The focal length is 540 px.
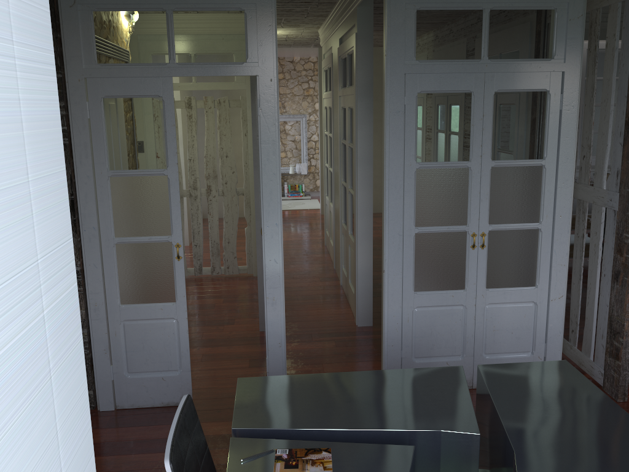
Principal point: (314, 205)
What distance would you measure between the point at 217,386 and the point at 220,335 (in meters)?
0.90

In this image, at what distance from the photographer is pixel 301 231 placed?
8.76 metres

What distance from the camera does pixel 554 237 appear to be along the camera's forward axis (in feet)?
12.1

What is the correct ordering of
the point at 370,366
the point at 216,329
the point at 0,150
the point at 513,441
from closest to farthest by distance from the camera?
the point at 0,150 < the point at 513,441 < the point at 370,366 < the point at 216,329

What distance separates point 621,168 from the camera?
11.6ft

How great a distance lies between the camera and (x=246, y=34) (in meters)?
3.31

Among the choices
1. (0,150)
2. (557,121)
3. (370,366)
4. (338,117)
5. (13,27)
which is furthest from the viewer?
(338,117)

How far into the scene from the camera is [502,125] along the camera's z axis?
3.54 metres

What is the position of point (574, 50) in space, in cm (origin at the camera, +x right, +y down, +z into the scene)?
(166, -99, 346)

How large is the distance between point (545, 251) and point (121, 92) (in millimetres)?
2946

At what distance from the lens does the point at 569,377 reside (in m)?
2.67

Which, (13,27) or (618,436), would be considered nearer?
(13,27)

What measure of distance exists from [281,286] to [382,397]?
49.6 inches

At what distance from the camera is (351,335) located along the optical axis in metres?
4.77

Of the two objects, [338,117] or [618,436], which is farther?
[338,117]

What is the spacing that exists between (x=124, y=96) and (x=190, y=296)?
9.87 feet

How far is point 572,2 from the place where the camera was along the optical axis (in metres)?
3.41

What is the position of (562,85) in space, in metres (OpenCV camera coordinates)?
(1.60, -0.78, 3.52)

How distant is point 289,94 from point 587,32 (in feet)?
21.7

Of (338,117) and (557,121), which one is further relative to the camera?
(338,117)

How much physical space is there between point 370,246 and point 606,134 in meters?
2.06

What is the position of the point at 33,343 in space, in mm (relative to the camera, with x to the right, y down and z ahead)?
(-245, 120, 474)

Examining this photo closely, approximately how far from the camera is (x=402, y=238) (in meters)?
3.63
